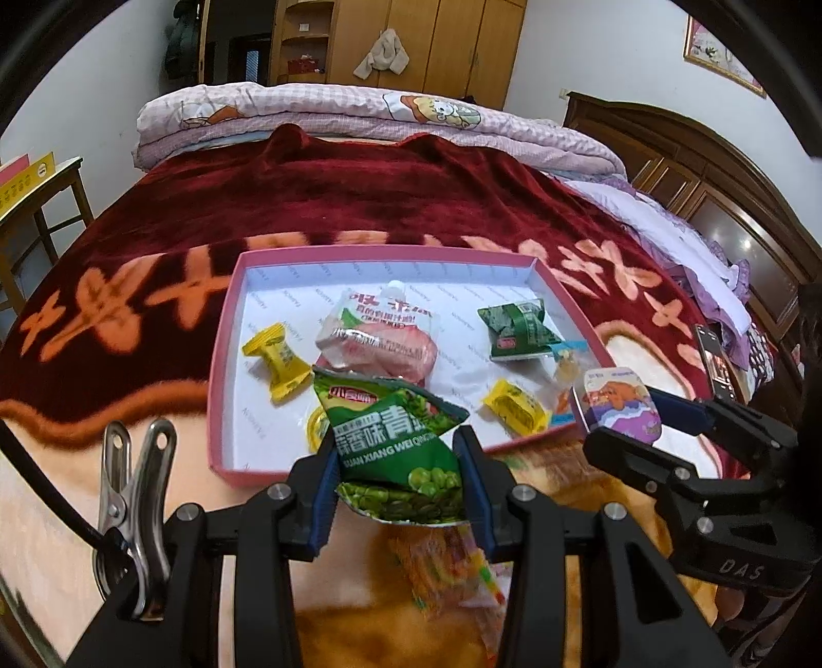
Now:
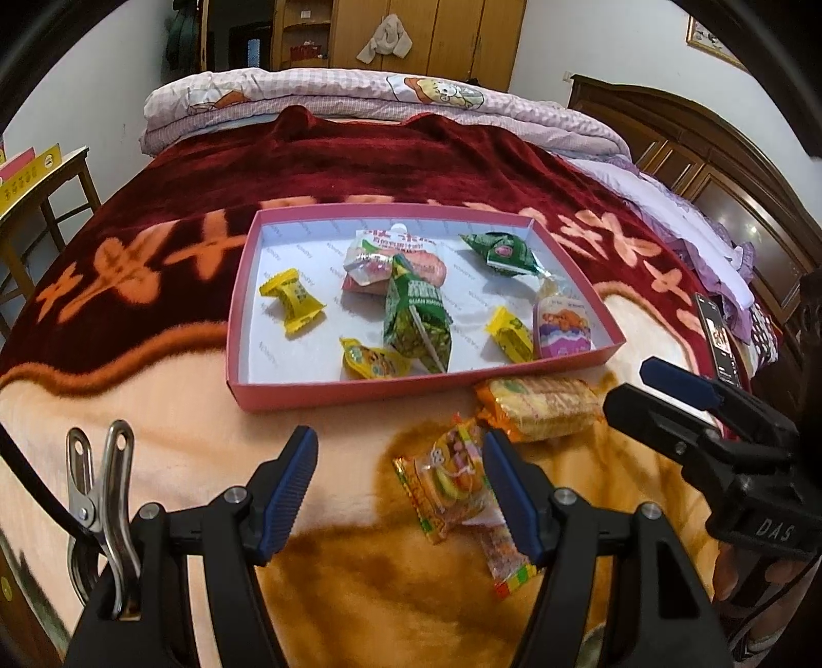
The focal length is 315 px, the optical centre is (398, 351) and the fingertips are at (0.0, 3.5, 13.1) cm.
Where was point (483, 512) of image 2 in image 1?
[478, 595]
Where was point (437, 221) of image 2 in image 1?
[435, 263]
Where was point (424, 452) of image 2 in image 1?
[420, 542]
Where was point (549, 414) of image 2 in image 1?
[549, 490]
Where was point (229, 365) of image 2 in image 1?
[211, 439]
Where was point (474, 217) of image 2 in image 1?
[473, 258]
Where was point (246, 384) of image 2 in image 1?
[228, 464]
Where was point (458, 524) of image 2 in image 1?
[453, 605]
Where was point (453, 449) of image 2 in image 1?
[449, 542]
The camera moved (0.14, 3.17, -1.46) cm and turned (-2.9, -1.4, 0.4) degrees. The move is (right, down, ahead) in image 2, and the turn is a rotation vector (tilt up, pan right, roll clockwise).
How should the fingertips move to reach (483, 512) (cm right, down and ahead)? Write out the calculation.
Match in image 1: (478, 595)
Lens distortion: too large to triangulate
Estimated depth ≈ 12.9 cm
Right of the camera ≈ 4.0 cm
Down from the camera ≈ 7.5 cm
Offset = (right, down, depth) - fingertips = (4.0, 7.5, 12.9) - (0.0, 3.5, 13.1) = (4.0, 4.0, -0.2) cm
Between the fingers? no
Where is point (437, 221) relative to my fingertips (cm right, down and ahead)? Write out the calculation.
Match in image 1: (435, 263)
Lens distortion: too large to triangulate
Estimated depth ≈ 28.2 cm
Right of the camera ≈ 3.8 cm
Down from the camera ≈ -12.4 cm
Offset = (right, down, depth) - fingertips = (3.8, -12.4, 28.2) - (0.0, 3.5, 13.1) = (3.8, -15.9, 15.1) cm
Between the fingers? no
